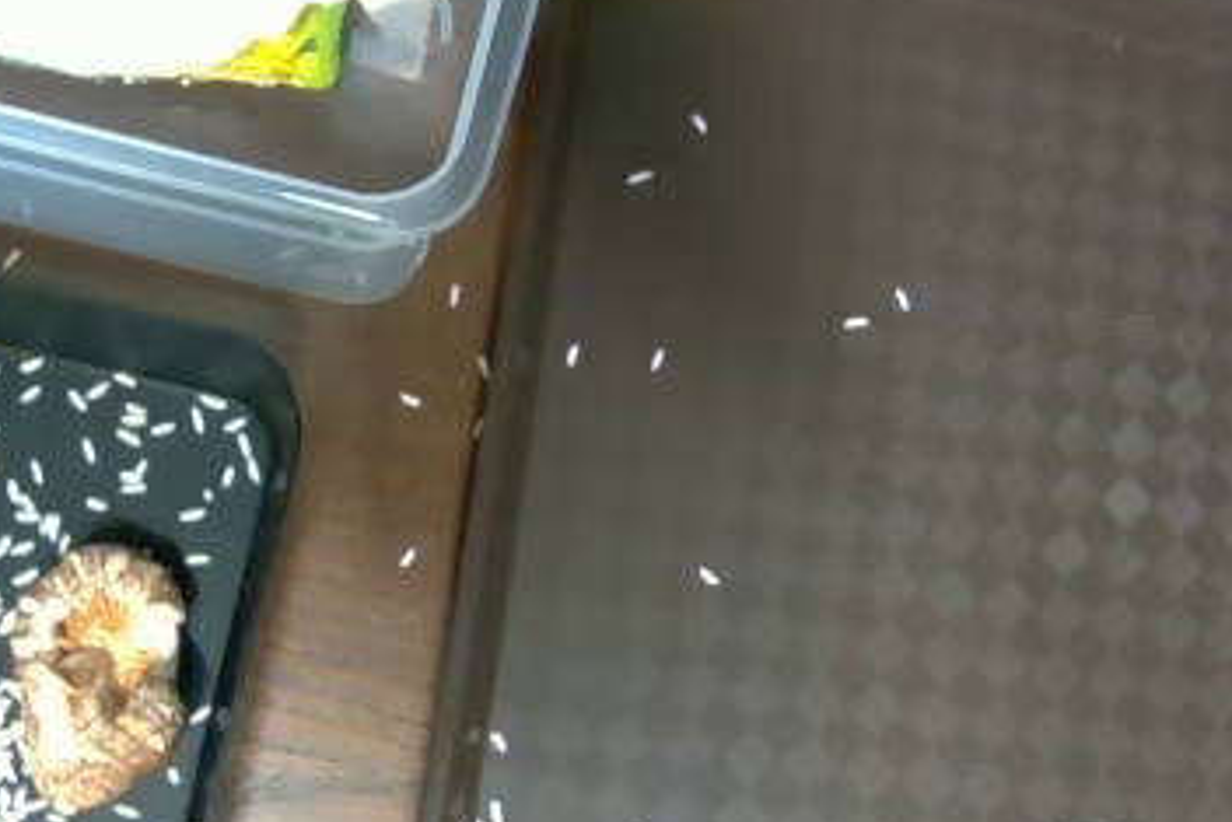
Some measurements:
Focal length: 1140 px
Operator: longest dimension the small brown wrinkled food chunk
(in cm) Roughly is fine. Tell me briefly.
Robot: Around 6 cm, longest side.
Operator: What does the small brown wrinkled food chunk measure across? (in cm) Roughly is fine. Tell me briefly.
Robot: I'd put it at 4 cm.
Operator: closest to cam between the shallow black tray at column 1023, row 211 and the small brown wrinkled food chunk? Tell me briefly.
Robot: The closer one is the small brown wrinkled food chunk.
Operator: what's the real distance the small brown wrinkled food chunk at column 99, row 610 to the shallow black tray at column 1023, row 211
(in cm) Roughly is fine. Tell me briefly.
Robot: Roughly 29 cm.
